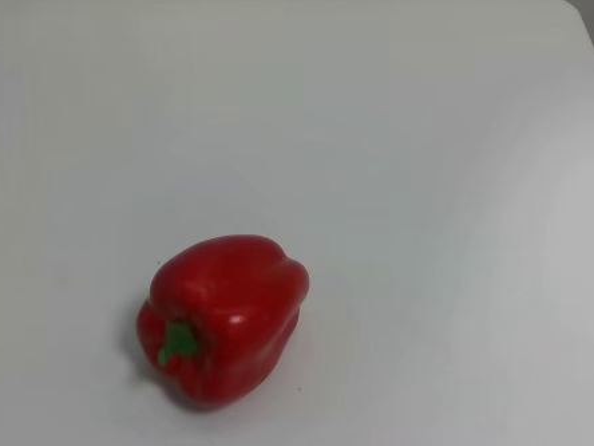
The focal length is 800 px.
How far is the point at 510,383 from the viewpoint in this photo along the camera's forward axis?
427 millimetres

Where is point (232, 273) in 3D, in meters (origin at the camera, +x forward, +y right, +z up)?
(0.394, -0.032, -0.025)

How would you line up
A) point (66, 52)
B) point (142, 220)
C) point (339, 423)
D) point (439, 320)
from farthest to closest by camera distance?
1. point (66, 52)
2. point (142, 220)
3. point (439, 320)
4. point (339, 423)

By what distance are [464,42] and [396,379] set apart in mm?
322

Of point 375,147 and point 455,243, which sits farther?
point 375,147

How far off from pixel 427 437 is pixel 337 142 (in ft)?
0.757

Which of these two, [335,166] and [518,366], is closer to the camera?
[518,366]

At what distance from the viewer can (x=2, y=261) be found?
19.11 inches

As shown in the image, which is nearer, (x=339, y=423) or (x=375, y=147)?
(x=339, y=423)

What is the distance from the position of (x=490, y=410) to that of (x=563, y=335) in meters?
0.068

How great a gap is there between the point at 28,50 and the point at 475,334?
0.409 metres

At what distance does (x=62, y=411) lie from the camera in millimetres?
415

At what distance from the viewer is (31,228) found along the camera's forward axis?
1.656 feet

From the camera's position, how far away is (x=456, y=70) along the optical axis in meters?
0.619

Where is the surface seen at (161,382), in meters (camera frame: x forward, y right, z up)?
(0.428, -0.073, -0.085)

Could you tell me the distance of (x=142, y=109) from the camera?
23.13 inches

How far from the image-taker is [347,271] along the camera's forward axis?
483mm

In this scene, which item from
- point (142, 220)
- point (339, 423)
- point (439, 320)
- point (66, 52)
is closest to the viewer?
point (339, 423)

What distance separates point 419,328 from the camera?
453 mm

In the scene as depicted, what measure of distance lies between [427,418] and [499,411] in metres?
0.038

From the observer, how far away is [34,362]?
436mm

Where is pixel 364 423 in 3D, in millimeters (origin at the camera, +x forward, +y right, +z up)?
(411, 35, -103)

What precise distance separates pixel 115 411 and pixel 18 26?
0.374 m
